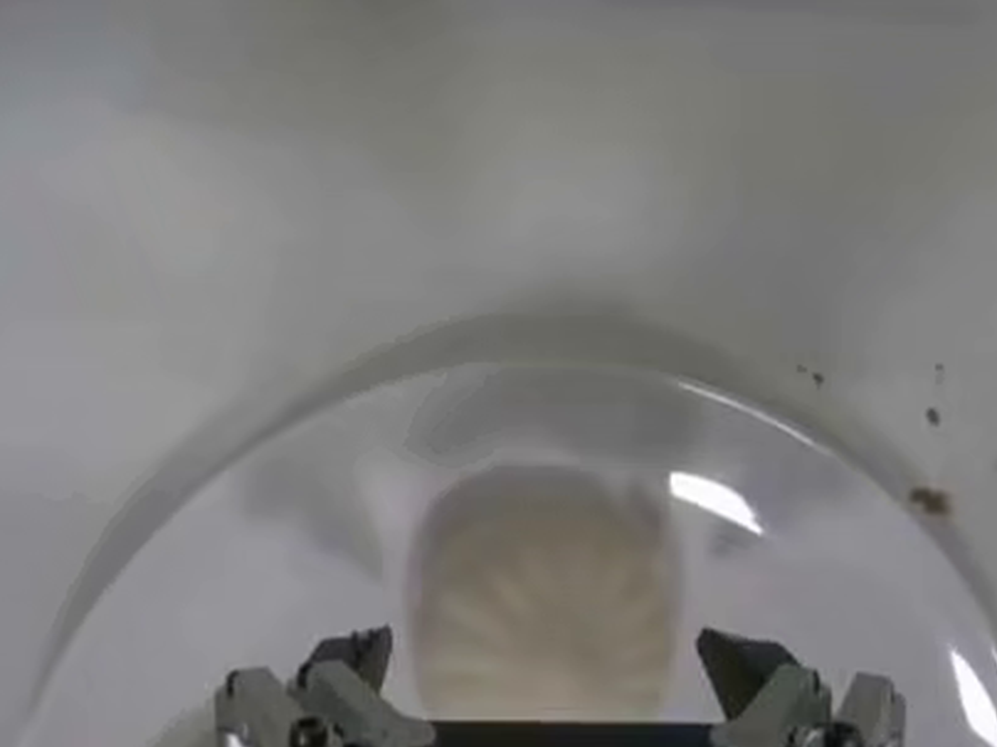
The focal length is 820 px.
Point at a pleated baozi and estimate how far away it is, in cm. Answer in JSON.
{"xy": [544, 592], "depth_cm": 26.0}
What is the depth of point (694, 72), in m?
0.288
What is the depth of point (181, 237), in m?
0.264
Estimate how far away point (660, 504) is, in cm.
26.4
